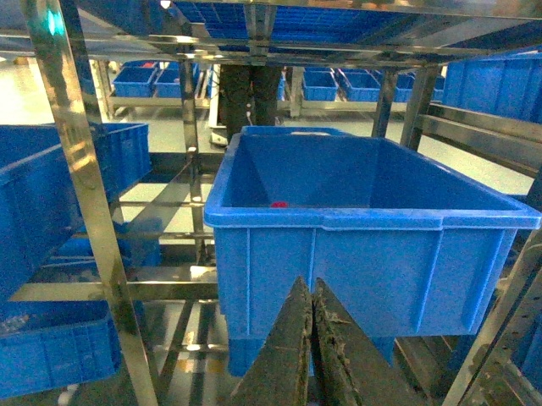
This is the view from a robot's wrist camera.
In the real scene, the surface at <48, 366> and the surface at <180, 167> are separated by 26.8 in, point to point.
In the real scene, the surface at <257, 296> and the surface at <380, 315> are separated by 5.8 in, point to point.
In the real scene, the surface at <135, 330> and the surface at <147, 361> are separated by 3.8 in, point to point.
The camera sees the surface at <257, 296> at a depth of 14.6 in.
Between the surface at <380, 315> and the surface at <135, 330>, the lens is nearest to the surface at <380, 315>.
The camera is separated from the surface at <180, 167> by 46.2 in.
